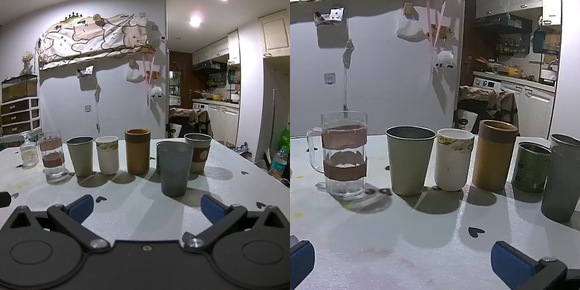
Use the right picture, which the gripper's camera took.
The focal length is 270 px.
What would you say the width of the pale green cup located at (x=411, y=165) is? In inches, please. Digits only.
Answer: 2.5
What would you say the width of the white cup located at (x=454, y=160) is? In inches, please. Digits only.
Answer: 2.4
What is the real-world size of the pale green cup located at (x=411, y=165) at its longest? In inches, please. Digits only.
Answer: 4.8
